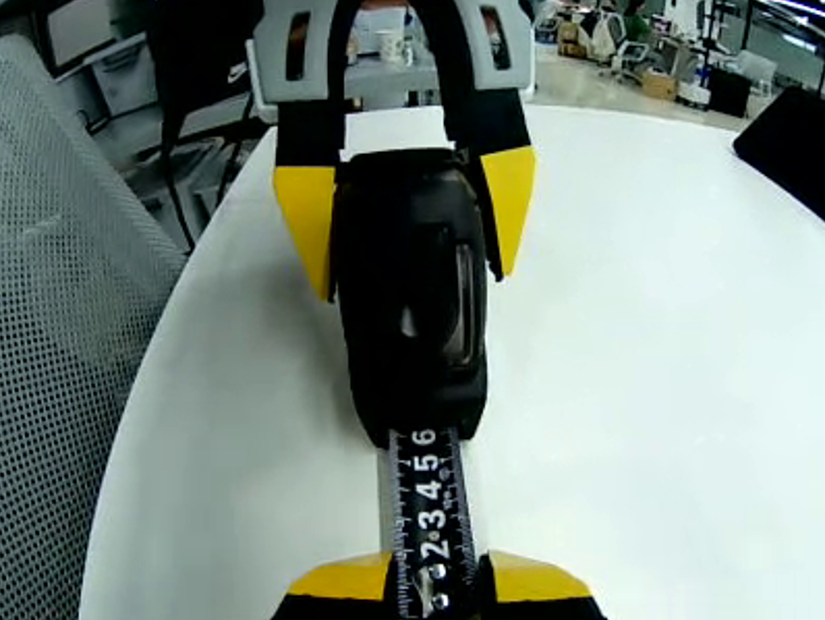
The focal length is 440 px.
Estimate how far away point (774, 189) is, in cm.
33.7
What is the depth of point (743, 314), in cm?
20.2
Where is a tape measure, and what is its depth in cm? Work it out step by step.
Pixel: (432, 519)
Edges: (393, 531), (470, 525)
Size in pixels = √((470 − 393)² + (531 − 525)²) = 77 px
True size ≈ 2.2 cm
Distance = focal length × true size / size in pixels = 440 × 2.2 / 77 = 12.6 cm
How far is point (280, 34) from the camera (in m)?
0.11
